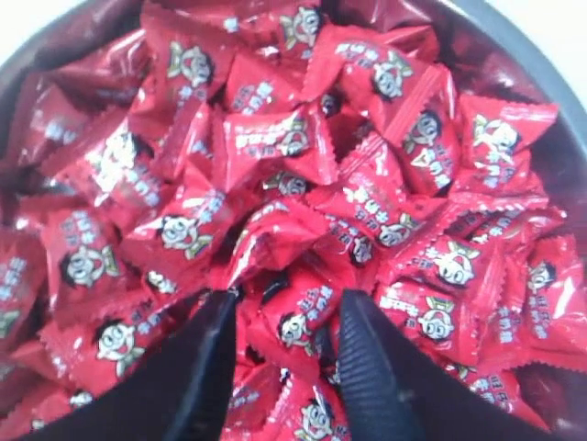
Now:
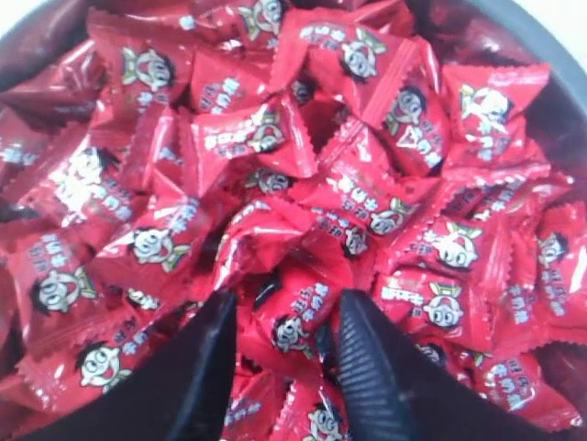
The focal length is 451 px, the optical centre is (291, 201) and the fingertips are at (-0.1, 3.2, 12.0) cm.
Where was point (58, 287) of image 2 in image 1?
[85, 262]
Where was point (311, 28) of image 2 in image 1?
[347, 45]
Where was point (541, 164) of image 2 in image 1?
[540, 197]
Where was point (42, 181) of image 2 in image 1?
[79, 159]
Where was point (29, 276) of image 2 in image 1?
[61, 249]
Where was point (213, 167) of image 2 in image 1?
[241, 165]
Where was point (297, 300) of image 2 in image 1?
[304, 299]
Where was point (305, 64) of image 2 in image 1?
[338, 79]
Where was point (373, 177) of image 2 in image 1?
[387, 191]
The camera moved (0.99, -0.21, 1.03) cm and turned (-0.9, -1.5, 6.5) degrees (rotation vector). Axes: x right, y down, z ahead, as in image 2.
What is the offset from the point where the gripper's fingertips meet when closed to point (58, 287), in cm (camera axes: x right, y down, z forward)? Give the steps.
Match in image 1: (85, 262)
Lens distortion: small
Corrected for the turn = (85, 262) rotated by (0.9, 1.5, -6.5) degrees = (107, 276)
Shift in x = 107 - 58 = 49 px
Pixels from centre = 107 - 291 = -184 px
Depth = (focal length * move right - pixels from centre * move ahead) / shift = (451 * 0.99 - (-184) * 1.03) / 49 = (446.49 - (-189.52)) / 49 = 636.01 / 49 = 13.0 cm
Right of the camera = (x - centre x) * depth / focal length = (58 - 291) * 13.0 / 451 = -6.7 cm
Down from the camera = (y - centre y) * depth / focal length = (287 - 201) * 13.0 / 451 = 2.5 cm
From the fingertips = (right, down, depth) - fingertips = (-6.7, 2.5, 13.0) - (-0.1, 3.2, 12.0) = (-6.6, -0.7, 1.0) cm
Would closing now pinch that exact spot? no
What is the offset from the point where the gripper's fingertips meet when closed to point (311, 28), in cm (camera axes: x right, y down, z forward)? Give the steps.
Match in image 1: (347, 45)
Lens distortion: small
Corrected for the turn = (347, 45) rotated by (0.9, 1.5, -6.5) degrees = (341, 30)
Shift in x = 341 - 311 = 30 px
Pixels from centre = 341 - 291 = 50 px
Depth = (focal length * move right - pixels from centre * move ahead) / shift = (451 * 0.99 - 50 * 1.03) / 30 = (446.49 - 51.5) / 30 = 394.99 / 30 = 13.2 cm
Right of the camera = (x - centre x) * depth / focal length = (311 - 291) * 13.2 / 451 = 0.6 cm
Down from the camera = (y - centre y) * depth / focal length = (28 - 201) * 13.2 / 451 = -5.1 cm
From the fingertips = (right, down, depth) - fingertips = (0.6, -5.1, 13.2) - (-0.1, 3.2, 12.0) = (0.7, -8.3, 1.2) cm
Would closing now pinch that exact spot? no
